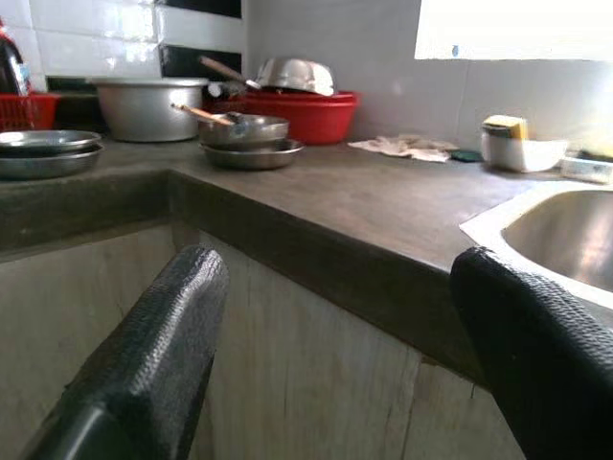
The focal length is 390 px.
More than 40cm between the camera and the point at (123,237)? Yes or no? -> Yes.
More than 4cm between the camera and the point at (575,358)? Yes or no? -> Yes.
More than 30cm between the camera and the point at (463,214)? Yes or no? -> Yes.
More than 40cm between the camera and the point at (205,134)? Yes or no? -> Yes.
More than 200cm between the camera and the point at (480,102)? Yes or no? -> No.
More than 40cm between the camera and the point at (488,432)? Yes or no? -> No.
